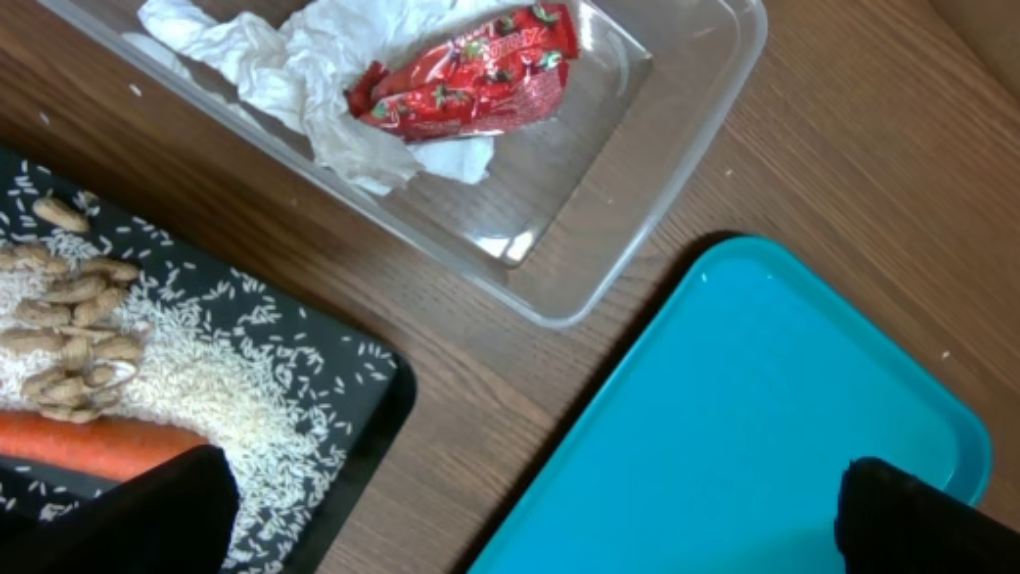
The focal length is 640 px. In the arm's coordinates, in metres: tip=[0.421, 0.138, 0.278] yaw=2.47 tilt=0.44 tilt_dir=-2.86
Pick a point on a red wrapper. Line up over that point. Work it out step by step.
Red wrapper: at (482, 85)
Spot straight below the gripper: (408, 266)
Gap right in the image ≈ 0.032 m
Gap up in the image ≈ 0.095 m
Image right, in the arm's axes = (cos(yaw), sin(yaw)) = (cos(2.47), sin(2.47)) = (-0.783, 0.622)
Image up, in the arm's axes = (-sin(yaw), cos(yaw)) = (-0.622, -0.783)
Move = gap right × image right + gap up × image up = 0.032 × (-0.783, 0.622) + 0.095 × (-0.622, -0.783) = (-0.084, -0.054) m
Goal = tip + move = (0.421, 0.138) + (-0.084, -0.054) = (0.337, 0.084) m
Length of the move = √((-0.084)² + (-0.054)²) = 0.100 m
Lined up before the move (within 0.02 m)? 0.100 ≥ 0.02, so no
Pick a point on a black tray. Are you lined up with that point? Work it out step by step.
Black tray: at (372, 404)
Spot straight below the gripper: (408, 266)
Gap right in the image ≈ -0.022 m
Gap up in the image ≈ -0.080 m
Image right, in the arm's axes = (cos(yaw), sin(yaw)) = (cos(2.47), sin(2.47)) = (-0.783, 0.622)
Image up, in the arm's axes = (-sin(yaw), cos(yaw)) = (-0.622, -0.783)
Move = gap right × image right + gap up × image up = -0.022 × (-0.783, 0.622) + (-0.080) × (-0.622, -0.783) = (0.067, 0.049) m
Goal = tip + move = (0.421, 0.138) + (0.067, 0.049) = (0.488, 0.187) m
Length of the move = √(0.067² + 0.049²) = 0.083 m
Lined up (within 0.02 m)? 0.083 ≥ 0.02, so no
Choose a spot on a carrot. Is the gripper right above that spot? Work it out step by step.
Carrot: at (112, 449)
Spot straight below the gripper: (408, 266)
Gap right in the image ≈ -0.150 m
Gap up in the image ≈ -0.089 m
Image right, in the arm's axes = (cos(yaw), sin(yaw)) = (cos(2.47), sin(2.47)) = (-0.783, 0.622)
Image up, in the arm's axes = (-sin(yaw), cos(yaw)) = (-0.622, -0.783)
Move = gap right × image right + gap up × image up = -0.150 × (-0.783, 0.622) + (-0.089) × (-0.622, -0.783) = (0.173, -0.024) m
Goal = tip + move = (0.421, 0.138) + (0.173, -0.024) = (0.594, 0.114) m
Length of the move = √(0.173² + (-0.024)²) = 0.175 m
Lined up (within 0.02 m)? 0.175 ≥ 0.02, so no
